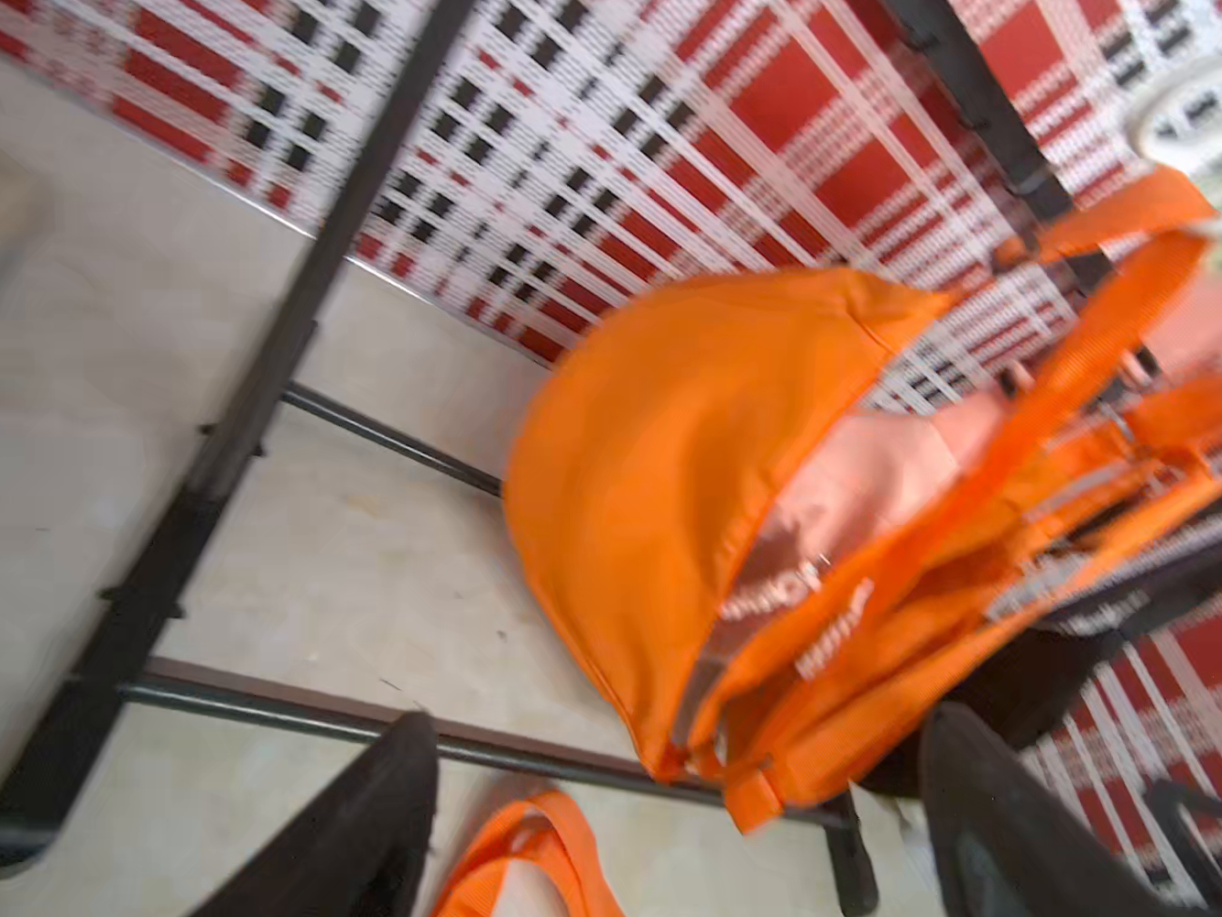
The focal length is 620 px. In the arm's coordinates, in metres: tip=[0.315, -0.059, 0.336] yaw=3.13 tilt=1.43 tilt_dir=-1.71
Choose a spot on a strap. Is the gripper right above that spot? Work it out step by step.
Strap: at (538, 833)
Going straight down, the gripper lands: below the picture
Gap right in the picture ≈ 0.155 m
Gap up in the picture ≈ 0.100 m
Picture right, in the arm's axes = (cos(yaw), sin(yaw)) = (cos(3.13), sin(3.13)) = (-1.000, 0.012)
Picture up, in the arm's axes = (-sin(yaw), cos(yaw)) = (-0.012, -1.000)
Move = gap right · picture right + gap up · picture up = 0.155 · (-1.000, 0.012) + 0.100 · (-0.012, -1.000) = (-0.156, -0.098) m
Target = tip + move = (0.315, -0.059) + (-0.156, -0.098) = (0.159, -0.157) m
Distance to move = √((-0.156)² + (-0.098)²) = 0.184 m
Lined up (within 0.02 m)? 0.184 ≥ 0.02, so no
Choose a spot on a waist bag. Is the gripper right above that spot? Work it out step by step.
Waist bag: at (684, 409)
Going straight down, the gripper lands: below the picture
Gap right in the picture ≈ 0.085 m
Gap up in the picture ≈ 0.228 m
Picture right, in the arm's axes = (cos(yaw), sin(yaw)) = (cos(3.13), sin(3.13)) = (-1.000, 0.012)
Picture up, in the arm's axes = (-sin(yaw), cos(yaw)) = (-0.012, -1.000)
Move = gap right · picture right + gap up · picture up = 0.085 · (-1.000, 0.012) + 0.228 · (-0.012, -1.000) = (-0.088, -0.227) m
Target = tip + move = (0.315, -0.059) + (-0.088, -0.227) = (0.227, -0.286) m
Distance to move = √((-0.088)² + (-0.227)²) = 0.243 m
Lined up (within 0.02 m)? 0.243 ≥ 0.02, so no
